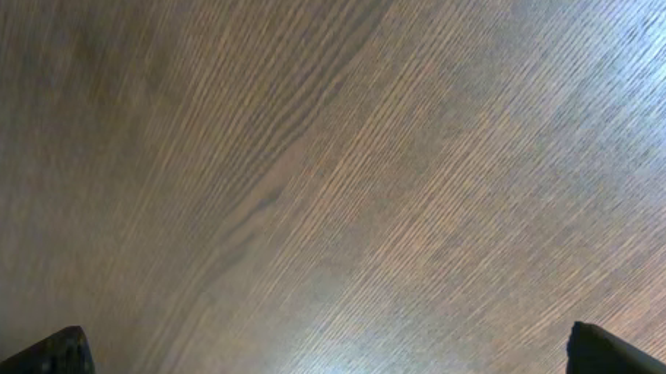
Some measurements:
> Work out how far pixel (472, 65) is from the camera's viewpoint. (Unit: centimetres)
23.6 cm from the camera.
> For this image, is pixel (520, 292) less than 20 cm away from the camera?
no
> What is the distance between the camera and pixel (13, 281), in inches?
12.9 in.
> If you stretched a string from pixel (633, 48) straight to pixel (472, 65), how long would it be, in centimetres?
Approximately 7.4 cm.
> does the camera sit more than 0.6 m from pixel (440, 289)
no
